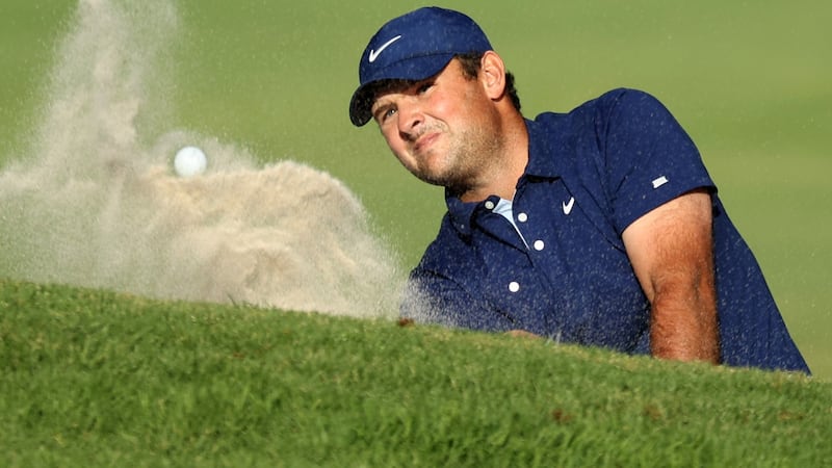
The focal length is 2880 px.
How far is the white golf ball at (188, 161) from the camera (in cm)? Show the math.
Endpoints: (173, 161), (207, 161)
True size: about 24.1 cm
Size in pixels = 207 - 173 = 34 px
Depth = focal length * true size / size in pixels = 2880 * 24.1 / 34 = 2041.4 cm
